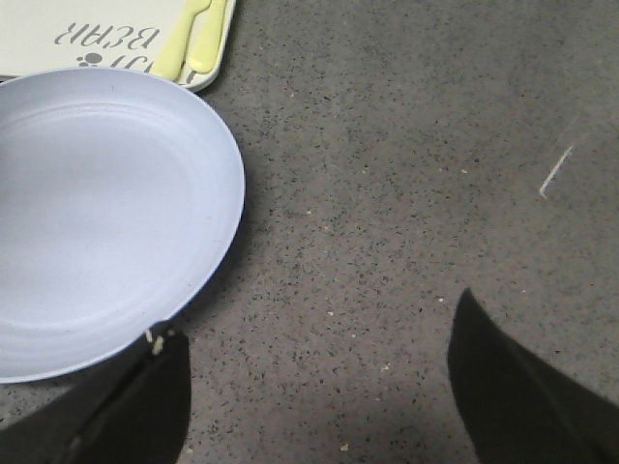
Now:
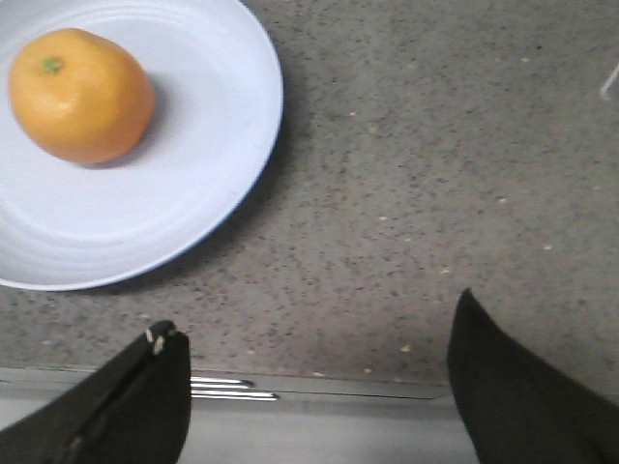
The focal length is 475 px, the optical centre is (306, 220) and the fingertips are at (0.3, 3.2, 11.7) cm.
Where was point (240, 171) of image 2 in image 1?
[197, 264]
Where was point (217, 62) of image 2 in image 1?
[185, 159]
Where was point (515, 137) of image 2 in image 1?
[453, 241]
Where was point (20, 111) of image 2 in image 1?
out of view
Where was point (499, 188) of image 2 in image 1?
[438, 289]
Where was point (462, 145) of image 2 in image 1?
[407, 246]
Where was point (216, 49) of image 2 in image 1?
[185, 147]
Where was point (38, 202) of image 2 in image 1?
out of view
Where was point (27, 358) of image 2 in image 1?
out of view
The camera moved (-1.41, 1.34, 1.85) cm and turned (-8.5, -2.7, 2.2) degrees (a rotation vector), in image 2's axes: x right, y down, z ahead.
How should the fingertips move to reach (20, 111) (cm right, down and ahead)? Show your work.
Match in image 1: out of view, so can't triangulate
Estimated depth ≈ 25.2 cm
Right of the camera ≈ -15.0 cm
Down from the camera ≈ -5.7 cm
Offset = (right, down, depth) − fingertips = (-15.0, -5.7, 25.2) − (0.3, 3.2, 11.7) = (-15.3, -8.9, 13.5) cm
Between the fingers? no
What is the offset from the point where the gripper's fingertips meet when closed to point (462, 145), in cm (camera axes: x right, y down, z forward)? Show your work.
Match in image 1: (407, 246)
Lens distortion: small
Corrected for the turn = (407, 246) rotated by (8.5, 2.7, -2.2) degrees = (431, 171)
Parallax in x = 431 − 462 = -31 px
Pixels from centre = 431 − 306 = 125 px
Depth = (focal length × move right − pixels from centre × move ahead) / parallax = (475 × (-1.41) − 125 × 1.85) / (-31) = (-669.75 − 231.25) / (-31) = -901 / (-31) = 29.1 cm
Right of the camera = (x − centre x) × depth / focal length = (462 − 306) × 29.1 / 475 = 9.6 cm
Down from the camera = (y − centre y) × depth / focal length = (145 − 220) × 29.1 / 475 = -4.6 cm
Offset = (right, down, depth) − fingertips = (9.6, -4.6, 29.1) − (0.3, 3.2, 11.7) = (9.3, -7.8, 17.4) cm
Between the fingers? no
